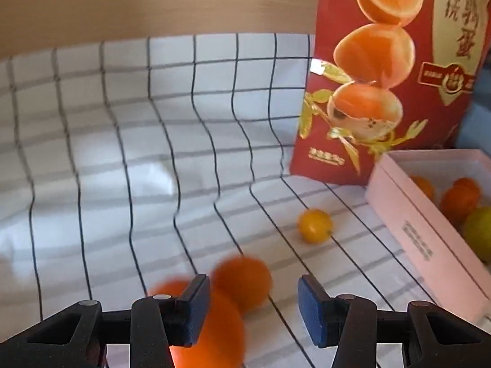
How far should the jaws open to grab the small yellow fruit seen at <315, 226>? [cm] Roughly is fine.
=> 4 centimeters
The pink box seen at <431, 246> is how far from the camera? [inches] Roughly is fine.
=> 11 inches
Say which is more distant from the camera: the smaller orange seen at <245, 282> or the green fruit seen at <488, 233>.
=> the green fruit
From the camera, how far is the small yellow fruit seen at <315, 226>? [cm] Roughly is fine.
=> 32 centimeters
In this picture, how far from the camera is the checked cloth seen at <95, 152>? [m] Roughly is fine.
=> 0.28 meters
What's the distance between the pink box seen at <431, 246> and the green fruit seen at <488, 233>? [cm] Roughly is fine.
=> 8 centimeters
